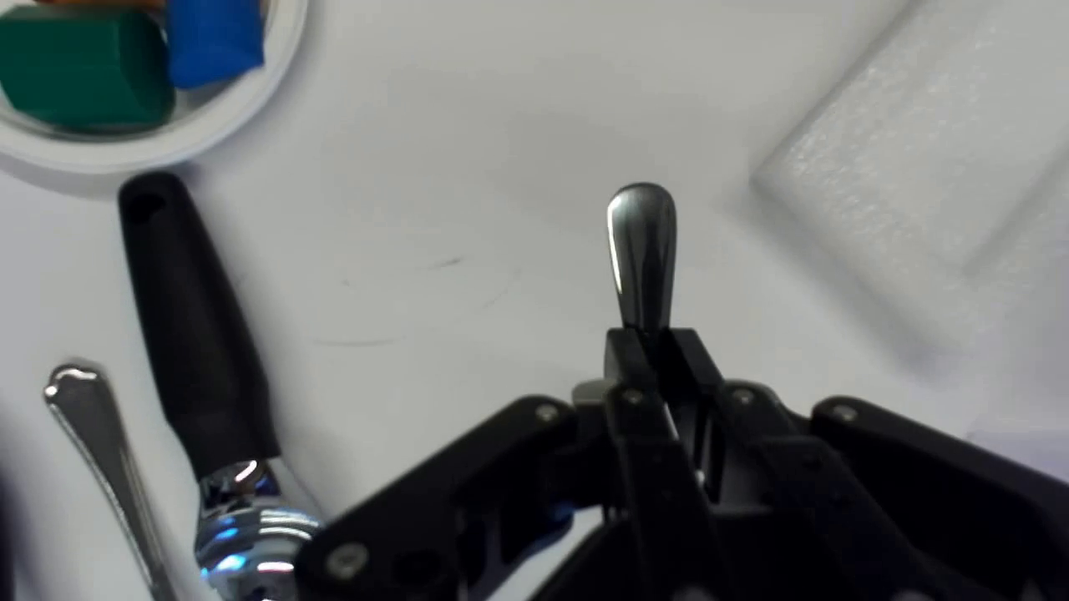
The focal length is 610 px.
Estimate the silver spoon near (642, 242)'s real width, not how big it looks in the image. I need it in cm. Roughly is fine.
2 centimeters

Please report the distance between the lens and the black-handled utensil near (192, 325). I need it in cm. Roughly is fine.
23 centimeters

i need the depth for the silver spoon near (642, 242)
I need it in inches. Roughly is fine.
7 inches

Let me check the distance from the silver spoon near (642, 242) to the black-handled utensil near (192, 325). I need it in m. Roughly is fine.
0.17 meters

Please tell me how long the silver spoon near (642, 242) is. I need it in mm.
41 millimeters

